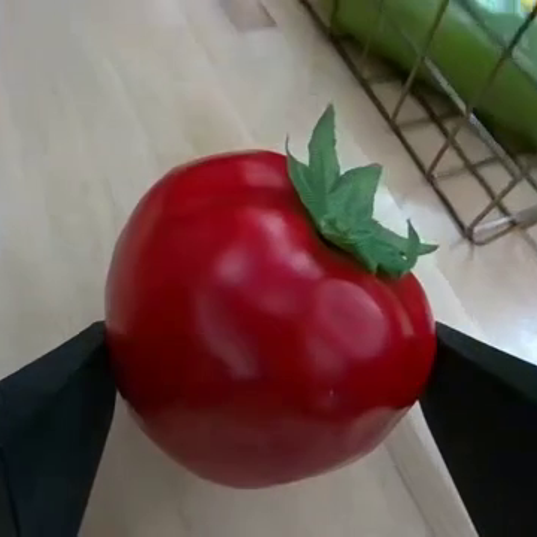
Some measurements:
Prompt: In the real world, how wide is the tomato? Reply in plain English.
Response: From the image, the width of the tomato is estimated at 6.1 cm.

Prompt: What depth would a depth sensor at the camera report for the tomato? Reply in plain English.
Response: The estimated depth of the tomato from the camera is 7.6 cm.

